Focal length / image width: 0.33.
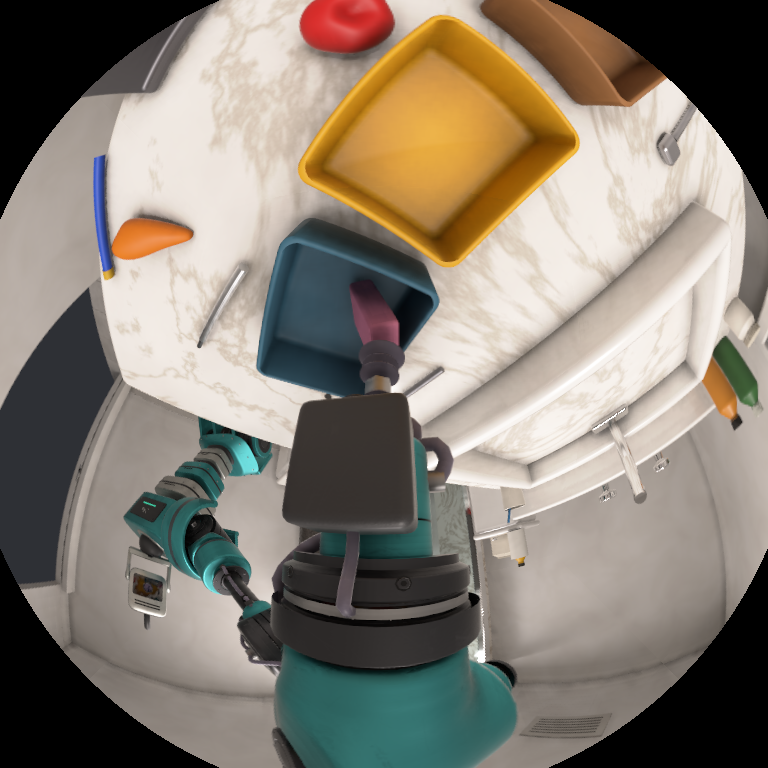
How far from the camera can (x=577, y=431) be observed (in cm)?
42.5

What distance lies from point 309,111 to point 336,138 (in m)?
0.04

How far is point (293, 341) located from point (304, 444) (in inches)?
7.07

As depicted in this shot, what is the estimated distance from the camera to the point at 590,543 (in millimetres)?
1160

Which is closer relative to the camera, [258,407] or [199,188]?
[199,188]

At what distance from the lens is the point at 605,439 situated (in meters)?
0.39

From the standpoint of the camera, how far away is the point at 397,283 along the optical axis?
18.2cm

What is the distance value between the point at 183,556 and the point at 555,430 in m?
0.75

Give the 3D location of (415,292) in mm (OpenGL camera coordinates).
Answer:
(23, 68, -177)

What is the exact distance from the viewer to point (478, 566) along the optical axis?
1.65 metres

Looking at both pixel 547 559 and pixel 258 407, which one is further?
pixel 547 559

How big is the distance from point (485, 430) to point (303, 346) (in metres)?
0.21

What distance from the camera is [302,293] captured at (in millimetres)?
184

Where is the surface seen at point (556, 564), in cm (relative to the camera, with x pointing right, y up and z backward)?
(137.2, -143.5, -129.7)

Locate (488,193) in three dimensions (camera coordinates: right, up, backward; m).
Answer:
(0.065, 0.118, -0.116)

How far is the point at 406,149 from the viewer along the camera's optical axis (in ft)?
0.34

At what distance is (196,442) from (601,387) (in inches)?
102.24

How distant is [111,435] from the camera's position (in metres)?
1.23

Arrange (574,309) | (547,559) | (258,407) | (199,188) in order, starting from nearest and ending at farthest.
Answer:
(199,188), (574,309), (258,407), (547,559)

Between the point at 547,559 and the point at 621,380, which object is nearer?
the point at 621,380

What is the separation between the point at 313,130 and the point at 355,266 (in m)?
0.10

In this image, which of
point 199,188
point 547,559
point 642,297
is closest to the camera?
point 199,188

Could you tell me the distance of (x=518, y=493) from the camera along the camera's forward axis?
1.980 feet
